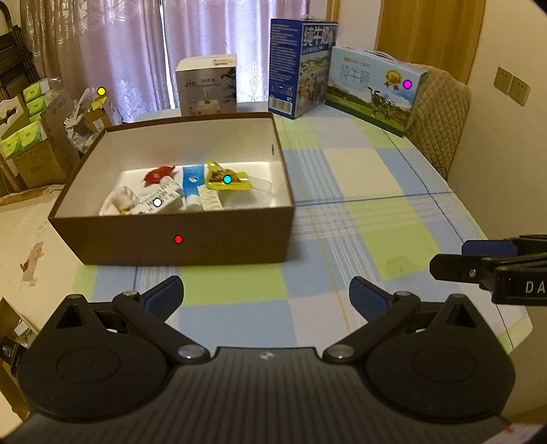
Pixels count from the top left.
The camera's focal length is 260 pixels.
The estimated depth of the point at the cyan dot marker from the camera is 41.9 cm.
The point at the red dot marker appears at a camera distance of 30.5 cm.
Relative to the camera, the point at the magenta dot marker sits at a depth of 53.5 cm.
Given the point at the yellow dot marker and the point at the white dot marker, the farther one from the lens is the point at the yellow dot marker.
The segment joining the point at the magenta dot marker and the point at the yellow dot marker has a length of 170.9 cm.
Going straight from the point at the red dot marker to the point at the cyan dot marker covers 15.2 cm.
